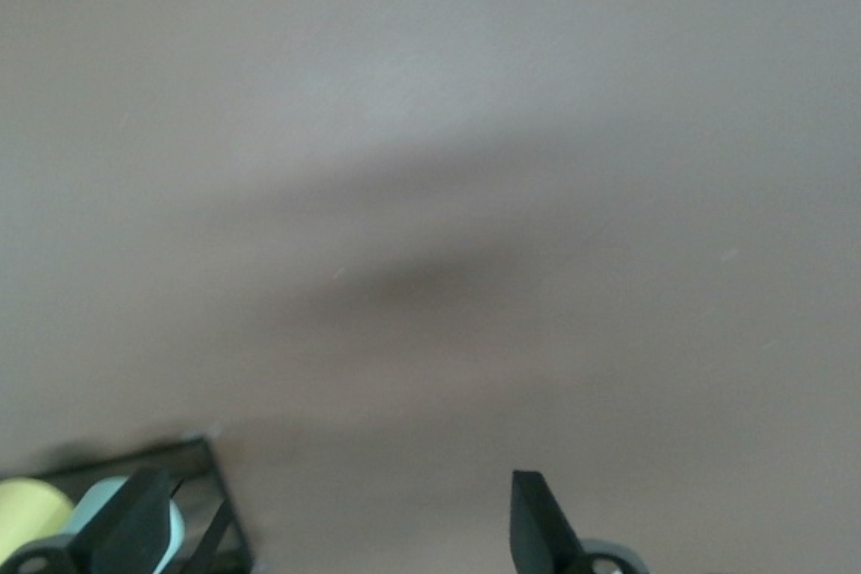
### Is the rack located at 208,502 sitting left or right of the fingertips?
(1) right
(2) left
(2)

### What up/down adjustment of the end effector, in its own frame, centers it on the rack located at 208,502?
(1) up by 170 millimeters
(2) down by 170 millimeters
(2)

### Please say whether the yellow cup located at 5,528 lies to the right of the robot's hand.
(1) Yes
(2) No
(2)

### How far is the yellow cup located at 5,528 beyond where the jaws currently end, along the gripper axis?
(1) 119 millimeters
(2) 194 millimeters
(2)

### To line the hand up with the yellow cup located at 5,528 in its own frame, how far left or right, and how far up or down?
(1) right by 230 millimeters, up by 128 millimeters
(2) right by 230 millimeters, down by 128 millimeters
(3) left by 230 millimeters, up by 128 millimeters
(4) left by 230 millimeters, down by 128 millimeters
(4)

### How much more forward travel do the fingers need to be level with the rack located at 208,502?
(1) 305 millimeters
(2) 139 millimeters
(1)

